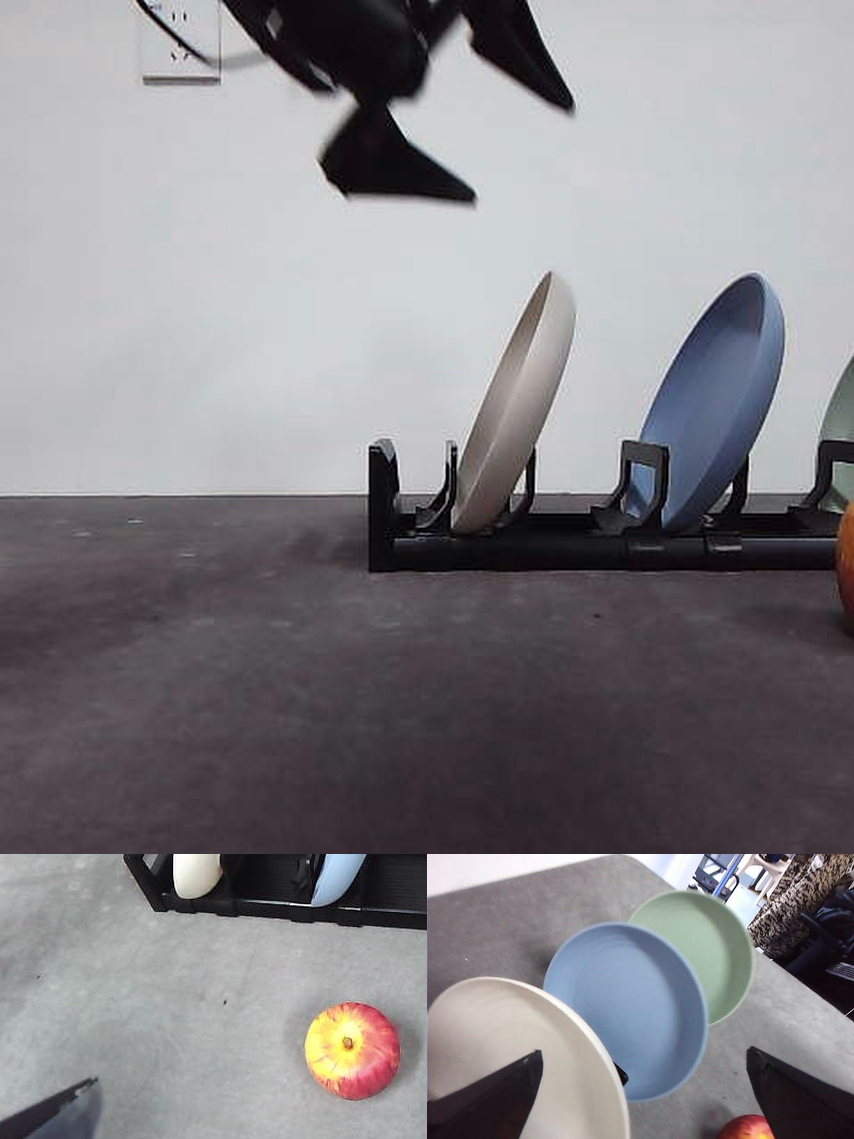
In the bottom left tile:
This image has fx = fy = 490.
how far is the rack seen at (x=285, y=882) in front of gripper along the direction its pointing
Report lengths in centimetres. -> 42.4 centimetres.
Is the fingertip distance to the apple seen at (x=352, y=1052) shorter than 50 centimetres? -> Yep.
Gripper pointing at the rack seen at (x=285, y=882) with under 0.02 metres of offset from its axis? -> Yep.
